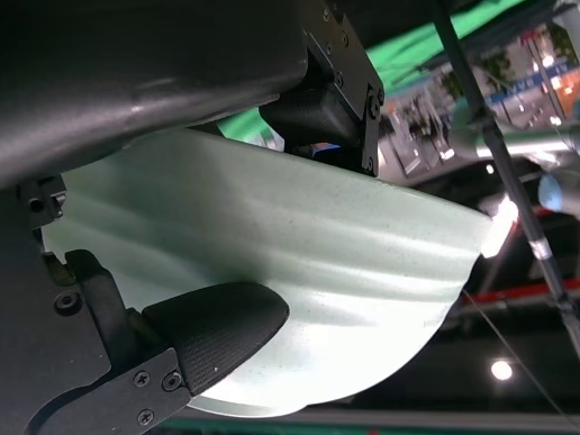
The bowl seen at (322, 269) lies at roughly 11 cm from the camera.
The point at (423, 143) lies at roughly 624 cm from the camera.
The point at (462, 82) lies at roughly 65 cm from the camera.
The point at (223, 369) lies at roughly 9 cm from the camera.
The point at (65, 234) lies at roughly 12 cm from the camera.
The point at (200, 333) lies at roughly 8 cm from the camera.
